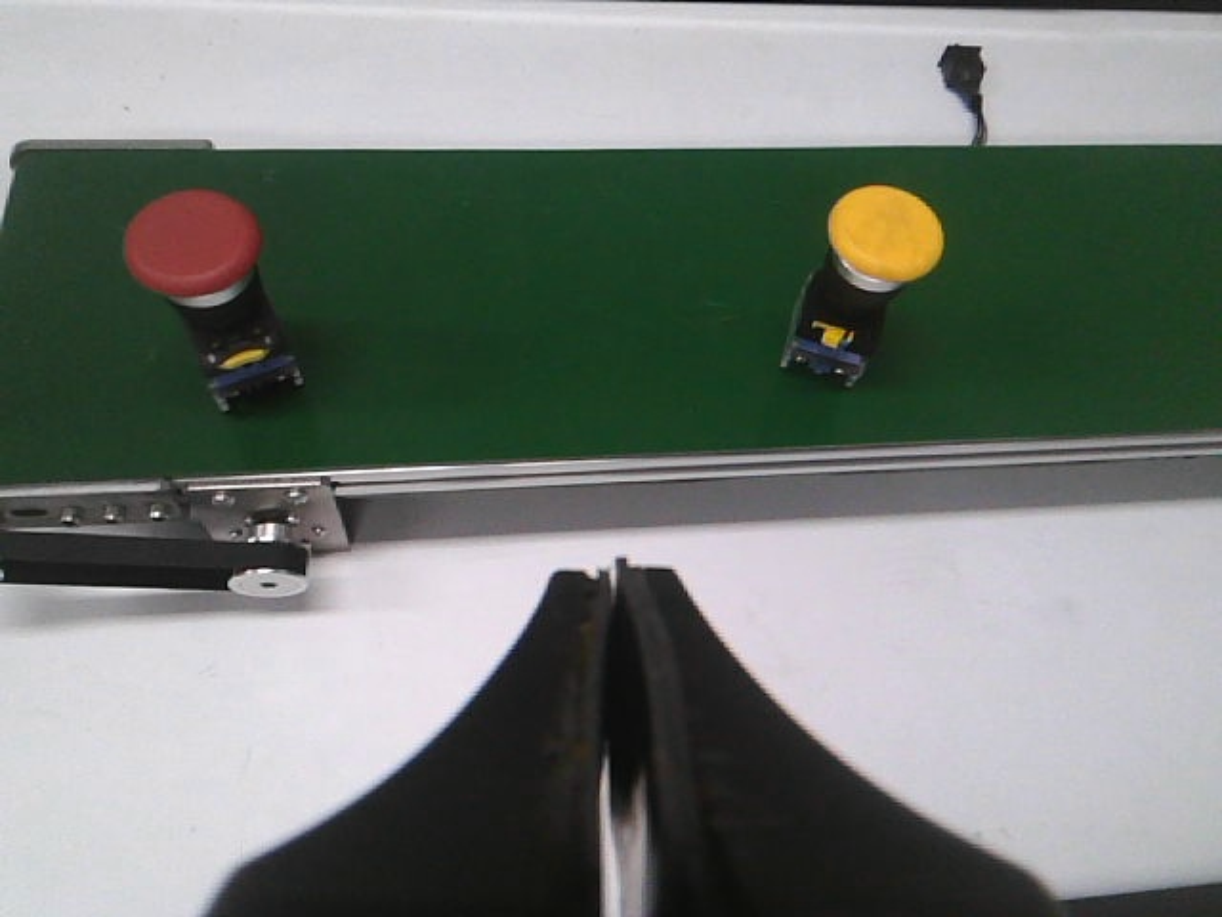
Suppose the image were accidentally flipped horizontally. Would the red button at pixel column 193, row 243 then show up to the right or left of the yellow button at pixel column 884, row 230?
Right.
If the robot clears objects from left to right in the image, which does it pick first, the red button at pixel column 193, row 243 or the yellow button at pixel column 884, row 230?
The red button.
